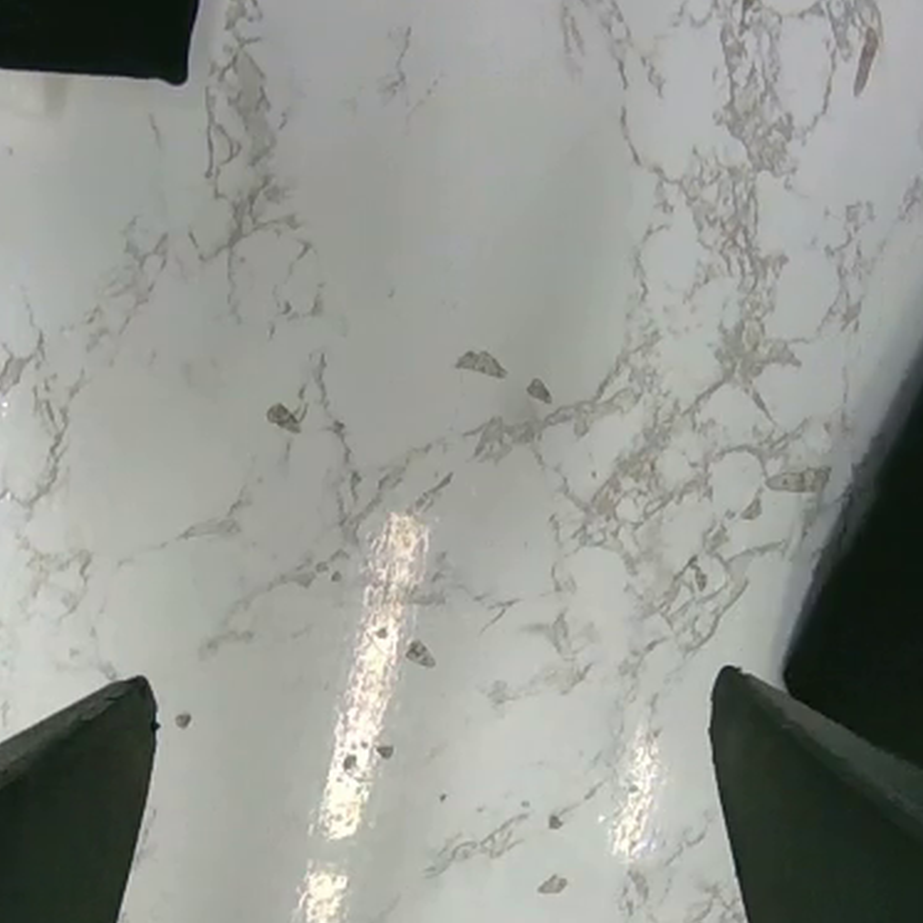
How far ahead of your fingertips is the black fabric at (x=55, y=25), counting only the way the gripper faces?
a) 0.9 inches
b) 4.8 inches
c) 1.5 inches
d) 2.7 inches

b

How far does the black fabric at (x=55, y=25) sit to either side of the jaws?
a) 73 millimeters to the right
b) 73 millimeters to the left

b

